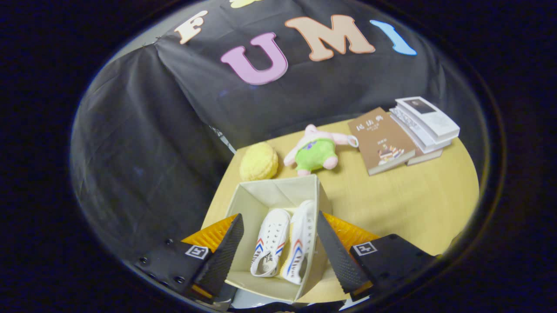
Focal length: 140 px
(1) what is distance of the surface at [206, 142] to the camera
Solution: 0.813 m
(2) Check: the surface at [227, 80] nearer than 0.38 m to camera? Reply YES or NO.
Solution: NO
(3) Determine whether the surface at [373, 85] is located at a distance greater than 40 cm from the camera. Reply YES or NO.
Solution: YES
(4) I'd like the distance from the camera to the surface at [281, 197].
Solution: 0.352 m
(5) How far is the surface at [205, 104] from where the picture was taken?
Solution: 0.719 m
